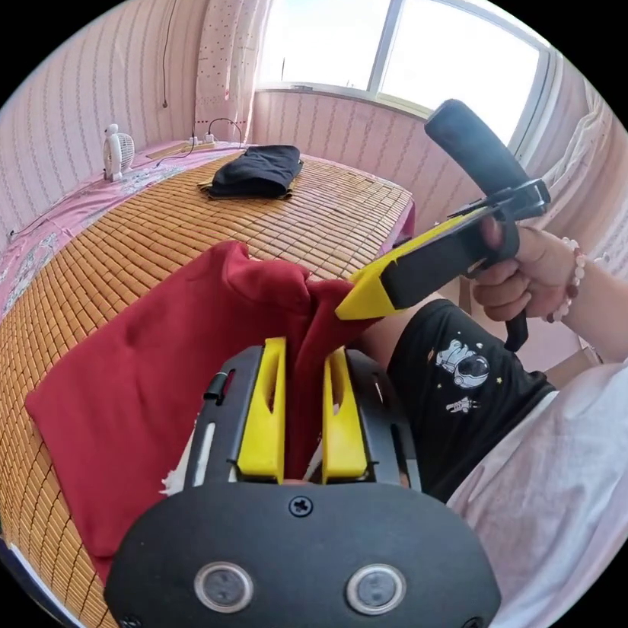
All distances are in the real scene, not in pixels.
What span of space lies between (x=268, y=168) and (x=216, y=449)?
698 mm

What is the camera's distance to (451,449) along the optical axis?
0.16 metres

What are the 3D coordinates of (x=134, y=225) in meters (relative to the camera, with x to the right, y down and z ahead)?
(-0.473, -0.251, 0.426)

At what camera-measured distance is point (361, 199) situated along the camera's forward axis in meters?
0.64

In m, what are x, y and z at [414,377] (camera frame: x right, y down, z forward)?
(0.124, 0.076, 0.239)

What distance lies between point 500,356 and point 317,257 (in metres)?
0.35

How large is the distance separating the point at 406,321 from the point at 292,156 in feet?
2.27

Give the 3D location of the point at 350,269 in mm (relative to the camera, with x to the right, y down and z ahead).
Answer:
(71, -88, 411)

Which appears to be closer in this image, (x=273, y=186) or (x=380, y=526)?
(x=380, y=526)

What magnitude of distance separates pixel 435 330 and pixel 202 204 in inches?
24.32

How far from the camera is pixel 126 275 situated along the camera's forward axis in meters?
0.33

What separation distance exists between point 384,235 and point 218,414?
1.808 ft

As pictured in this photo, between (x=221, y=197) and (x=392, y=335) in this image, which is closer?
(x=392, y=335)

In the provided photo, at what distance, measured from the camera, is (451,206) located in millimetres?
1169

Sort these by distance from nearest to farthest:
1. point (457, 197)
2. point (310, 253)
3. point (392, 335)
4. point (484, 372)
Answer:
point (484, 372) < point (392, 335) < point (310, 253) < point (457, 197)

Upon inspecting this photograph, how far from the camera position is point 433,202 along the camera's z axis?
120.9cm

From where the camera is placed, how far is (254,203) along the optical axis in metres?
0.52

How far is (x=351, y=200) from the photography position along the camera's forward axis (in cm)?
61.3

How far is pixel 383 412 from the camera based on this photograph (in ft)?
0.25

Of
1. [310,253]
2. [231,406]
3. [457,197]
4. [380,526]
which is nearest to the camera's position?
[380,526]

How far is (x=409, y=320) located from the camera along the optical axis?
28.2 cm

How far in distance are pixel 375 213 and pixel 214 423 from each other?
0.66m

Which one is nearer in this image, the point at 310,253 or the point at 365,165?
the point at 310,253
